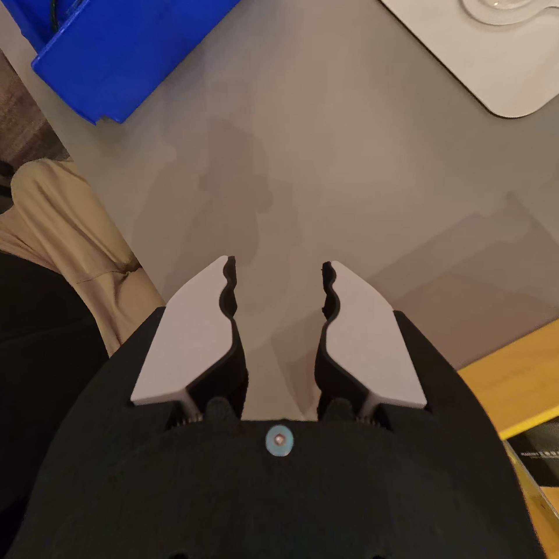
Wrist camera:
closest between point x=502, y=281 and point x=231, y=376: point x=231, y=376
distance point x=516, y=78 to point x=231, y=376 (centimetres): 36.5
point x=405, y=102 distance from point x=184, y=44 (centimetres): 26.9
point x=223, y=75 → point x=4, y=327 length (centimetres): 37.4
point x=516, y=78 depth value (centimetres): 22.7
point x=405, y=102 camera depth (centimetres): 24.9
